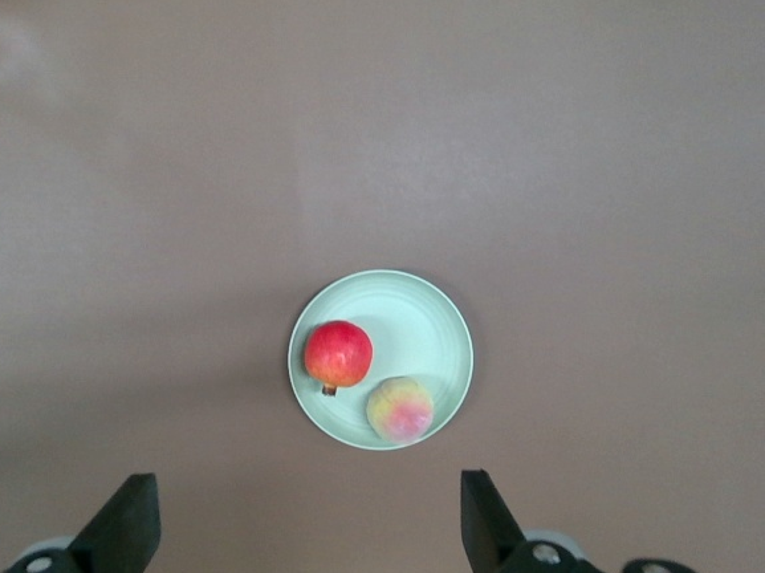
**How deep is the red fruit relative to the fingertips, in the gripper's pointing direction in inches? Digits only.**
15.8

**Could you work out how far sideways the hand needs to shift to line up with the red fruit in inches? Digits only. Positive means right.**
+0.4

